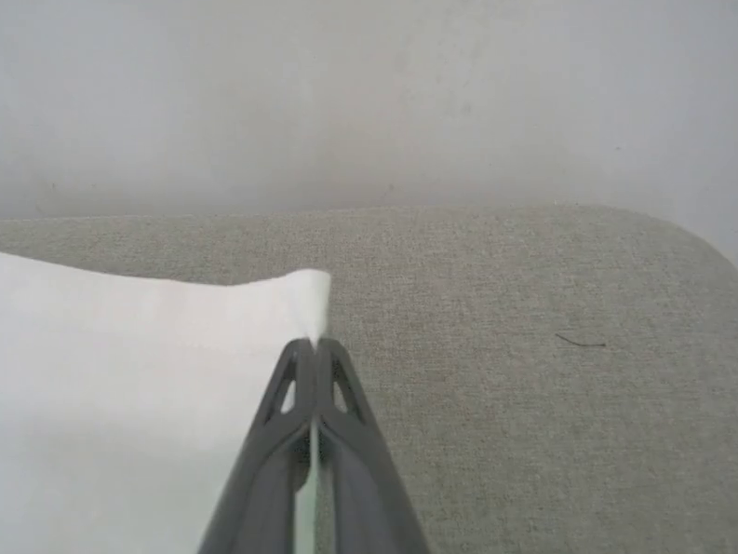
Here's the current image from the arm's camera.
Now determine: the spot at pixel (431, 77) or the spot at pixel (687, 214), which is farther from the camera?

the spot at pixel (687, 214)

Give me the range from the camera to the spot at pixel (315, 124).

approximately 12.3 inches

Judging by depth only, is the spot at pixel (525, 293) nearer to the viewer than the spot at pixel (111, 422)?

no

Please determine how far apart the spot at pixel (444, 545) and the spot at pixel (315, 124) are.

approximately 10.3 inches

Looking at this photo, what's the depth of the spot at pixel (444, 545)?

approximately 5.9 inches

